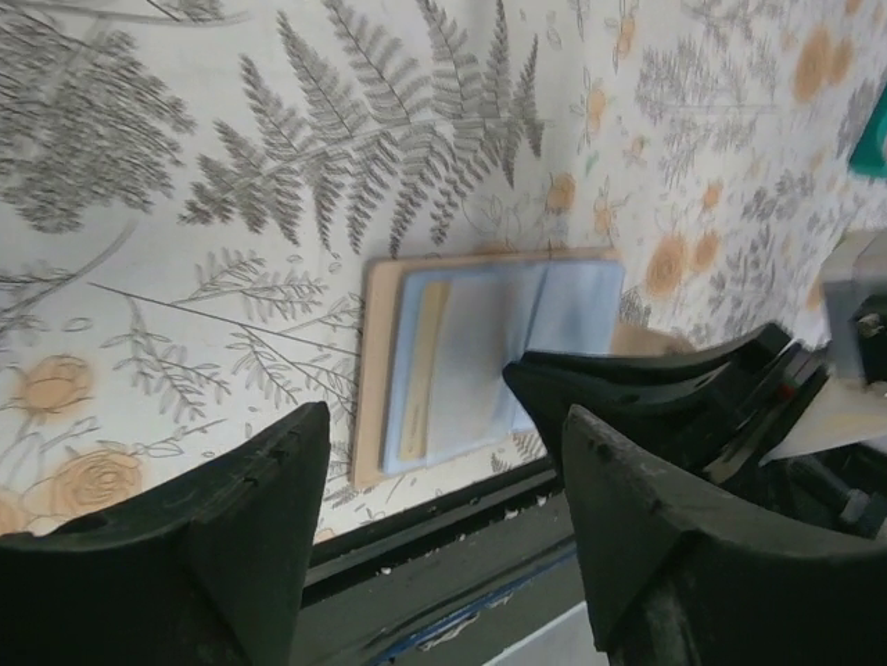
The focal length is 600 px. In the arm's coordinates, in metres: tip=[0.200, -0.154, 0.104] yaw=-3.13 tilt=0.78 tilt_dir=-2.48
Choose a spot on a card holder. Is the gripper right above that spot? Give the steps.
Card holder: at (482, 312)
Where the gripper would land: (283, 304)
Gap right in the image: about 0.090 m
Gap up in the image: about -0.022 m
Image right, in the arm's axes = (cos(yaw), sin(yaw)) = (cos(-3.13), sin(-3.13)) = (-1.000, -0.012)
Image up, in the arm's axes = (-sin(yaw), cos(yaw)) = (0.012, -1.000)
Move = gap right * image right + gap up * image up = 0.090 * (-1.000, -0.012) + (-0.022) * (0.012, -1.000) = (-0.090, 0.021) m
Target = tip + move = (0.200, -0.154) + (-0.090, 0.021) = (0.110, -0.133) m
Length of the move = sqrt((-0.090)^2 + 0.021^2) = 0.092 m
Lined up (within 0.02 m)? 0.092 >= 0.02, so no
